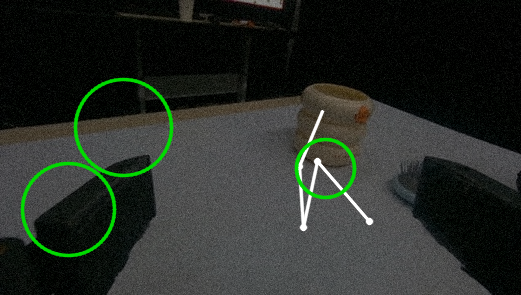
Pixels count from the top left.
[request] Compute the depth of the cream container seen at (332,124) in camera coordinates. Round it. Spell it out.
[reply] Thirty-six centimetres
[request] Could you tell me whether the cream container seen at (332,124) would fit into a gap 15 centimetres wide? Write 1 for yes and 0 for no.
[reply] 1
